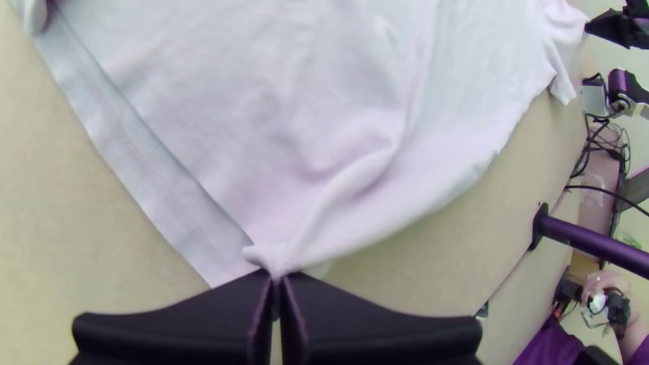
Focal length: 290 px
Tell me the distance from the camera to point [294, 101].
155 millimeters
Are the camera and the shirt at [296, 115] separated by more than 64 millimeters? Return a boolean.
true
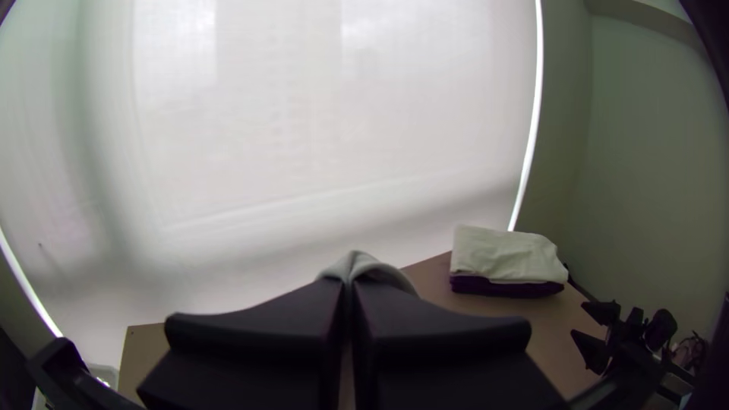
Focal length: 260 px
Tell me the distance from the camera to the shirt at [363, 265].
107 millimeters
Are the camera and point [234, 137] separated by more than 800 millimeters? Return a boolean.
false
